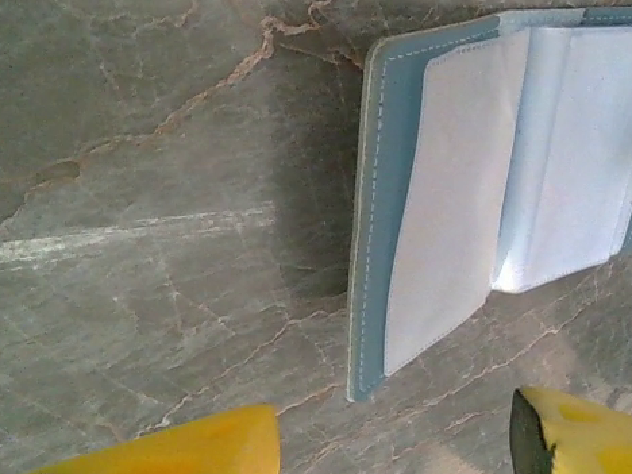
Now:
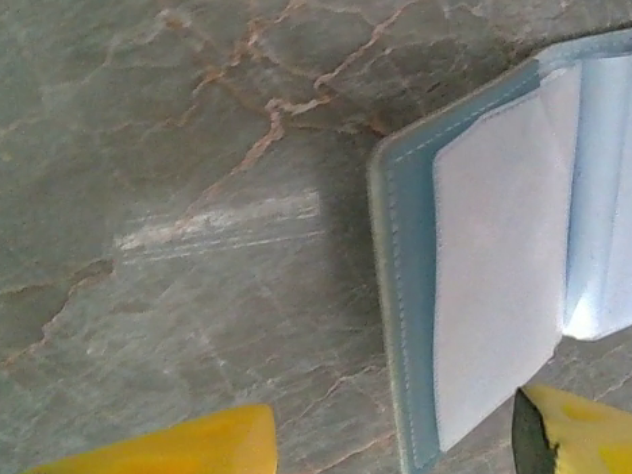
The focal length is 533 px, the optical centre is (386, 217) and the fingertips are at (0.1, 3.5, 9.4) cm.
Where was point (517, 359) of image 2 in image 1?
[455, 300]
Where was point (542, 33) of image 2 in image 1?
out of view
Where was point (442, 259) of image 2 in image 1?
[416, 167]
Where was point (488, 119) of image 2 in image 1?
[461, 51]
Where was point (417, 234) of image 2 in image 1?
[399, 135]
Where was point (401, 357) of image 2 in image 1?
[364, 269]
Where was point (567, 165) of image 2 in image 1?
[514, 116]
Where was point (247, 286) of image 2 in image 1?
[214, 210]
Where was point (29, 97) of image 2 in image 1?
out of view
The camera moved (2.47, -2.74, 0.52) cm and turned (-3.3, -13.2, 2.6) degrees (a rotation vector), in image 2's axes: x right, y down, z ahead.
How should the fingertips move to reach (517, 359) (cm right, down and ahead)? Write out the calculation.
Same point in image 1: (455, 300)
Lens distortion: small
Without the rotation = (455, 300) rotated by (3.3, 13.2, -2.6) degrees = (588, 266)
Disparity in y = 266 - 359 = -93 px
Pixels from centre = 266 - 217 = 49 px
Depth = (focal length * move down - pixels from centre * move ahead) / disparity = (533 * (-2.74) - 49 * 0.52) / (-93) = (-1460.42 - 25.48) / (-93) = -1485.9 / (-93) = 16.0 cm
Right of the camera = (x - centre x) * depth / focal length = (517 - 386) * 16.0 / 533 = 3.9 cm
Down from the camera = (y - centre y) * depth / focal length = (359 - 217) * 16.0 / 533 = 4.3 cm
From the fingertips = (right, down, depth) - fingertips = (3.9, 4.3, 16.0) - (0.1, 3.5, 9.4) = (3.8, 0.8, 6.6) cm
Between the fingers? no
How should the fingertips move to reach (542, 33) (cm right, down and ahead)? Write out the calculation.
Same point in image 1: out of view, so can't triangulate
Estimated depth: about 13.4 cm
Right of the camera = (x - centre x) * depth / focal length = (542 - 386) * 13.4 / 533 = 3.9 cm
Down from the camera = (y - centre y) * depth / focal length = (33 - 217) * 13.4 / 533 = -4.6 cm
From the fingertips = (right, down, depth) - fingertips = (3.9, -4.6, 13.4) - (0.1, 3.5, 9.4) = (3.8, -8.1, 4.0) cm
Between the fingers? no
